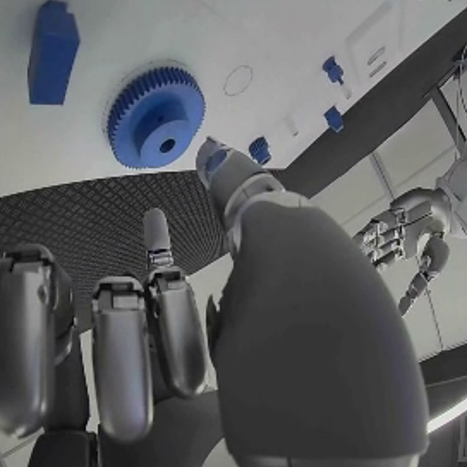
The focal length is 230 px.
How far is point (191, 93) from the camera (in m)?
0.117
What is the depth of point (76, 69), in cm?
7.7
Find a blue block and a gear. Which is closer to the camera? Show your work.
Blue block: at (54, 52), depth ≈ 4.8 cm
Gear: at (155, 121), depth ≈ 11.1 cm
Depths: 4.8 < 11.1
Closer to the camera: blue block
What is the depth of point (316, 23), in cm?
12.1
